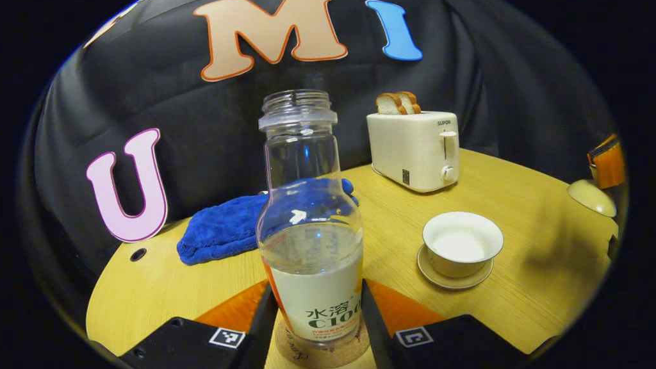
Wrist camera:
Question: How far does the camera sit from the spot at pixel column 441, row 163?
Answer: 12.8 inches

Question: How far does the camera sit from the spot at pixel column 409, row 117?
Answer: 12.3 inches

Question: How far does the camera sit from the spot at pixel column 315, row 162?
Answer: 3.5 inches

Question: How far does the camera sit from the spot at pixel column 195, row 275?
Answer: 8.8 inches

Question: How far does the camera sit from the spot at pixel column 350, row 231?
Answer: 3.7 inches

